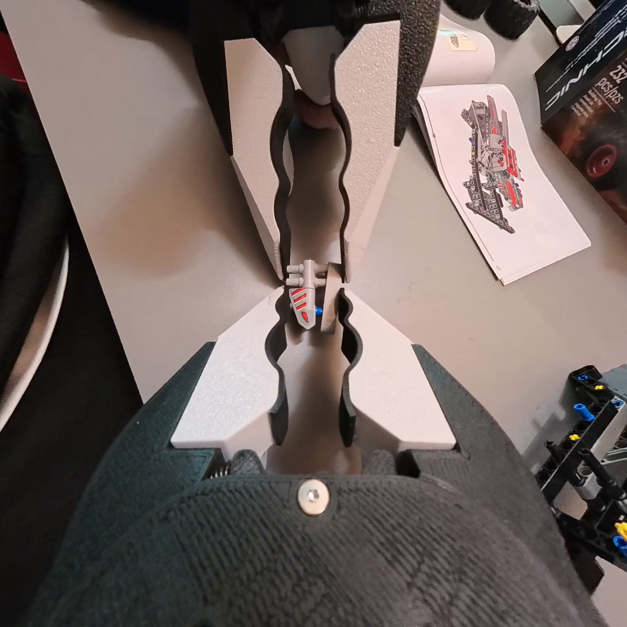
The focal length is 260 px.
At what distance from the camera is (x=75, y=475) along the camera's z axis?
0.156 meters

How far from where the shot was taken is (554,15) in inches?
14.69

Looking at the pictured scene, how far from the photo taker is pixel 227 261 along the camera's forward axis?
0.152 metres

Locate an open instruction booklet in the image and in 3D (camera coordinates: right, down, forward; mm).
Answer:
(502, 176), at (171, -124, 238)

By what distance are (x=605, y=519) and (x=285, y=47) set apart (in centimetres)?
28.0

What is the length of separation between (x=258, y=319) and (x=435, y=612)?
0.288ft

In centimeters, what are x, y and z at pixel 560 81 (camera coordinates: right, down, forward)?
(25.6, -24.0, 27.2)

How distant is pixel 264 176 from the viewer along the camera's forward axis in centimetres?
12.3

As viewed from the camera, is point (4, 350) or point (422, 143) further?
point (422, 143)

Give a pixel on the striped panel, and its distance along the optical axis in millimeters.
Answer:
[301, 305], 140 millimeters

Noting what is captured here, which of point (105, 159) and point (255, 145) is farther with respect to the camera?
point (105, 159)

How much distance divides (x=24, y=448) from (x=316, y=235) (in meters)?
0.212

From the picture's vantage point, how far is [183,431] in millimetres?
65

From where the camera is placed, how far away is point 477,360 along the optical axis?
0.176 m

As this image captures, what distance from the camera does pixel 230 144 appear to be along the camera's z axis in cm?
12.0

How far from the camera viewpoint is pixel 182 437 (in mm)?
64

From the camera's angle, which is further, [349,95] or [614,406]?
[614,406]

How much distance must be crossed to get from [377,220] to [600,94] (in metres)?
0.256

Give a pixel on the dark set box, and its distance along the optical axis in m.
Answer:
(590, 102), 0.245 m

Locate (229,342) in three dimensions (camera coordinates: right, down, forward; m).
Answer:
(-0.030, 0.010, 0.093)
